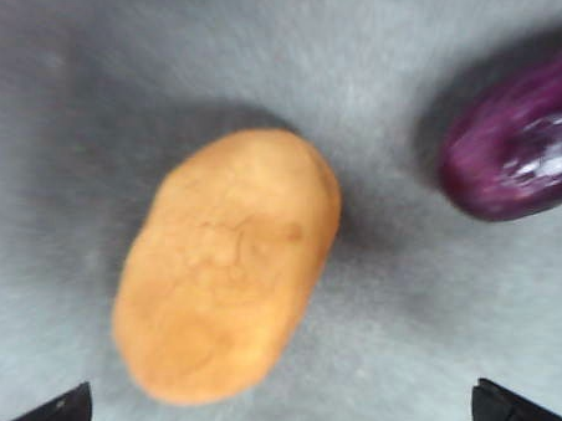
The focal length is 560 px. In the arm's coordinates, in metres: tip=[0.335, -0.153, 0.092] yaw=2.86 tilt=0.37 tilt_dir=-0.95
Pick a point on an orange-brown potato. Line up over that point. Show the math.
Orange-brown potato: pixel (229, 251)
Going straight down, the gripper lands at: (348, 331)
Offset right in the picture ≈ -0.022 m
Offset up in the picture ≈ 0.034 m
Picture right, in the arm's axes = (cos(yaw), sin(yaw)) = (cos(2.86), sin(2.86)) = (-0.961, 0.278)
Picture up, in the arm's axes = (-sin(yaw), cos(yaw)) = (-0.278, -0.961)
Move = offset right * picture right + offset up * picture up = -0.022 * (-0.961, 0.278) + 0.034 * (-0.278, -0.961) = (0.012, -0.039) m
Goal = tip + move = (0.335, -0.153) + (0.012, -0.039) = (0.347, -0.192) m
Distance to move = sqrt(0.012^2 + (-0.039)^2) = 0.041 m
Already lined up (within 0.02 m)? 0.041 >= 0.02, so no
